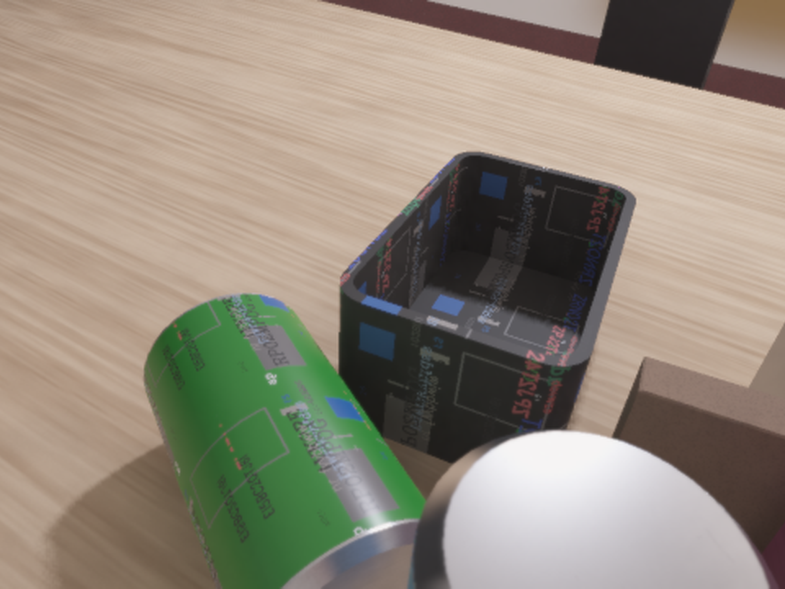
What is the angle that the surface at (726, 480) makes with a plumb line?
0 deg

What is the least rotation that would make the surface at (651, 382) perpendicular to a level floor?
89 deg

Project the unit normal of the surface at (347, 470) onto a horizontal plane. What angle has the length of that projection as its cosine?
77 deg

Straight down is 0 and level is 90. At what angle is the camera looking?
53 deg

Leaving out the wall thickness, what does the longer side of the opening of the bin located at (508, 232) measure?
14.9 cm

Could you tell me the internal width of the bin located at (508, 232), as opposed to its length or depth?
9.0 cm

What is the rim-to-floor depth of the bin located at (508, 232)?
6.3 cm

